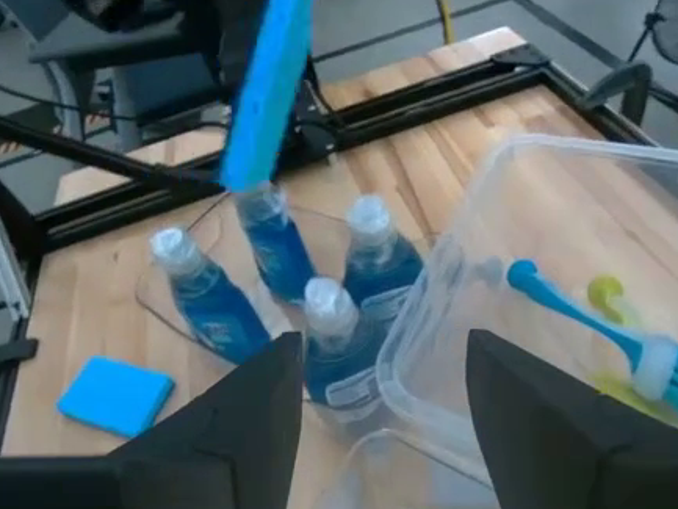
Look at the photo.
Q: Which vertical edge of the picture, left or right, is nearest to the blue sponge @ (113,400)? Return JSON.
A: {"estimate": "left"}
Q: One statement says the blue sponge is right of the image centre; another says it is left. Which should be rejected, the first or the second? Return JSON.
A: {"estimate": "the first"}
